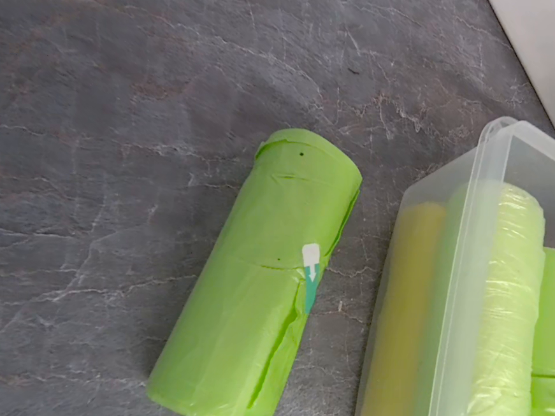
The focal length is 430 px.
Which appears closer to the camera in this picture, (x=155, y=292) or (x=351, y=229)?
(x=155, y=292)

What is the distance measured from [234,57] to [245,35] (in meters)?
0.014

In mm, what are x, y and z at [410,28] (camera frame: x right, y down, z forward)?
(93, -115, 296)

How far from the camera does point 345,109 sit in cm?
26.6

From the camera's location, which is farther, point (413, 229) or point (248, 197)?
point (413, 229)

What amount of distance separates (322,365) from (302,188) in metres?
0.097

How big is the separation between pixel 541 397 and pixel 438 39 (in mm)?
239

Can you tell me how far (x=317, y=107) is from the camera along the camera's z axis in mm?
260

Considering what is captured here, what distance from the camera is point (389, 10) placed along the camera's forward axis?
0.956 ft

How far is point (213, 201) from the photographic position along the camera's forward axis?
0.230 metres

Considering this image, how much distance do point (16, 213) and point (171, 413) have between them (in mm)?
99

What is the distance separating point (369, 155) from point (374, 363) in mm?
119

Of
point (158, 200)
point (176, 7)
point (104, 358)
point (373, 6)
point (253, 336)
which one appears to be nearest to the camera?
point (253, 336)

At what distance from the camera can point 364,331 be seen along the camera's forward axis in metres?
0.247

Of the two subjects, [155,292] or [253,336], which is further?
[155,292]

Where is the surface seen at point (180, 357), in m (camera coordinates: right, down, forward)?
(-0.036, 0.055, 0.177)

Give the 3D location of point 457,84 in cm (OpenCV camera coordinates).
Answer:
(13.3, -8.6, 30.4)

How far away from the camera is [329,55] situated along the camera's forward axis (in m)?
0.269

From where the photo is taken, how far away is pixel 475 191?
17.5 centimetres

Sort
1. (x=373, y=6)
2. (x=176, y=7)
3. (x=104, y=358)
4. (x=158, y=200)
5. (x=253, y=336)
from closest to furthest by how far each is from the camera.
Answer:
(x=253, y=336), (x=104, y=358), (x=158, y=200), (x=176, y=7), (x=373, y=6)

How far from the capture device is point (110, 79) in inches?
8.86

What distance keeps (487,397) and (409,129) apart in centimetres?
17.7

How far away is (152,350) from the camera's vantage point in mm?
208
